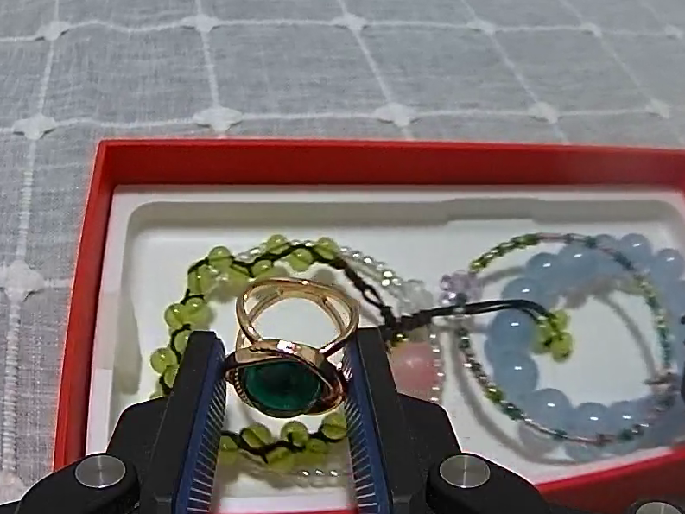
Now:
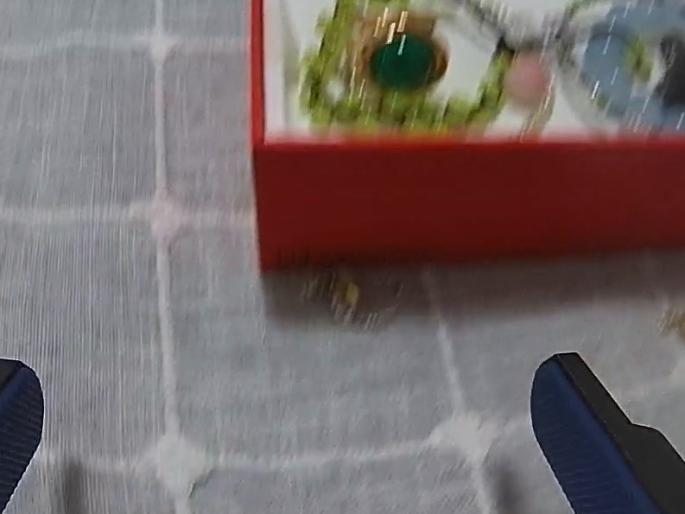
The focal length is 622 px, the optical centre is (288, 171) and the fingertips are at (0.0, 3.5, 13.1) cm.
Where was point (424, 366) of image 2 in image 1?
out of view
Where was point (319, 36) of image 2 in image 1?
[167, 329]
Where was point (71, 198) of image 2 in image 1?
out of view
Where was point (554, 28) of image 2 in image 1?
[454, 294]
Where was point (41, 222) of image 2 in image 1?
out of view
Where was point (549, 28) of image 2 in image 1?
[447, 294]
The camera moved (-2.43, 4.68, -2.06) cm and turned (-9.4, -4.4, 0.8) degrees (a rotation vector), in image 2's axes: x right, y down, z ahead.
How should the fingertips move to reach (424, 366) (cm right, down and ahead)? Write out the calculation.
Same point in image 1: out of view, so can't triangulate
Depth by eye ≈ 14.5 cm
Right of the camera ≈ 3.3 cm
Down from the camera ≈ 4.8 cm
Offset = (right, down, depth) − fingertips = (3.3, 4.8, 14.5) − (0.0, 3.5, 13.1) = (3.3, 1.3, 1.4) cm
Is that point where the fingertips would close? maybe
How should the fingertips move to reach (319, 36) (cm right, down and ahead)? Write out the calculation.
Same point in image 1: (167, 329)
Lens distortion: small
With the camera's turn undone = (167, 329) rotated by (9.4, 4.4, -0.8) degrees = (220, 224)
Disparity in y = 224 − 36 = 188 px
Pixels from centre = 224 − 171 = 53 px
Depth = (focal length × move down − pixels from centre × move ahead) ÷ disparity = (622 × 4.68 − 53 × (-2.06)) ÷ 188 = (2910.96 − (-109.18)) ÷ 188 = 3020.14 ÷ 188 = 16.1 cm
Right of the camera = (x − centre x) × depth ÷ focal length = (319 − 288) × 16.1 ÷ 622 = 0.8 cm
Down from the camera = (y − centre y) × depth ÷ focal length = (36 − 171) × 16.1 ÷ 622 = -3.5 cm
Offset = (right, down, depth) − fingertips = (0.8, -3.5, 16.1) − (0.0, 3.5, 13.1) = (0.8, -7.0, 3.0) cm
Is that point where the fingertips would close? no
